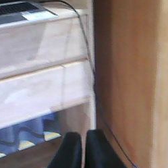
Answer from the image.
Question: Give me the depth of the shelf at (x=3, y=92). No need to be exact. Tell me briefly.
Answer: Close to 92 centimetres.

Question: Distance of the surface at (x=88, y=65) relative to the shelf at (x=3, y=92)? No need to be exact. Tell me briefly.
Answer: Roughly 27 centimetres.

Question: Check which of the surface at (x=55, y=10) and the surface at (x=105, y=104) is farther from the camera. Answer in a sentence.
Answer: The surface at (x=105, y=104) is deeper.

Question: What's the z-distance of the surface at (x=17, y=35) from the camera? No need to be exact. Tell me briefly.
Answer: Maybe 88 centimetres.

Question: What distance separates the surface at (x=88, y=65) from the camera? No need to be exact. Tell me briefly.
Answer: Around 102 centimetres.

Question: How far away does the surface at (x=129, y=24) sit from the point where this was shot? No need to be exact. Tell me briefly.
Answer: About 100 centimetres.

Question: What's the as-the-crow-flies distance from the surface at (x=84, y=71) to the surface at (x=17, y=35)? No need to be exact. Answer in a sentence.
Answer: The distance is about 24 centimetres.

